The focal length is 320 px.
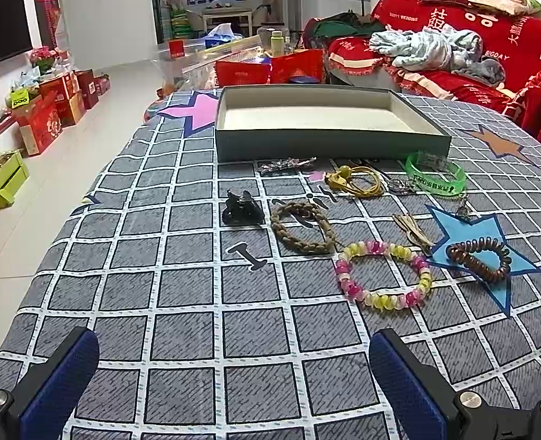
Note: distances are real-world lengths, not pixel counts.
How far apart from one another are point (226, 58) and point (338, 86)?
54.7cm

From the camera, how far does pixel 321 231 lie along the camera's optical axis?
10.19 inches

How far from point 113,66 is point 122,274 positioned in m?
4.990

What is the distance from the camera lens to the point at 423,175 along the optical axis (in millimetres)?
315

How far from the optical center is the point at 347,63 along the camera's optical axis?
85.21 inches

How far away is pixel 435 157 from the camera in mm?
351

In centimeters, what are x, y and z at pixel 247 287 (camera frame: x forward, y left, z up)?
(21.2, 1.5, -4.5)

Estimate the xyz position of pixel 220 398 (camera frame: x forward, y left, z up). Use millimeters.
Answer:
(149, 24, -93)

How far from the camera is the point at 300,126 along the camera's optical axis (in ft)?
1.432

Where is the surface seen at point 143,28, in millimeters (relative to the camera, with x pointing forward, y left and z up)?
(3885, 1755, 2848)

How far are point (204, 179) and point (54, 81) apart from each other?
8.217 feet

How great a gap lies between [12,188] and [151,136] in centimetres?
154.3

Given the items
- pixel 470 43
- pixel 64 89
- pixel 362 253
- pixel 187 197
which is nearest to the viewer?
pixel 362 253

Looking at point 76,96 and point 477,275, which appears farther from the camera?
point 76,96

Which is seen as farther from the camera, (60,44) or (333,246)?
(60,44)

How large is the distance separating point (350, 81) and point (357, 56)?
9.72 inches

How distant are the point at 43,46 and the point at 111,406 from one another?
12.088ft

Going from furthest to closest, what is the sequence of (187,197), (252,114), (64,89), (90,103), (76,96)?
(90,103) > (76,96) > (64,89) > (252,114) > (187,197)

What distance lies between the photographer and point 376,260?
232 millimetres

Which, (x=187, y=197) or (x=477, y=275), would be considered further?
(x=187, y=197)

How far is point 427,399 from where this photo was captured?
67mm

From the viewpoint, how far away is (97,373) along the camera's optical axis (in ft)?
0.502

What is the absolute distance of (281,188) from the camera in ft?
1.008
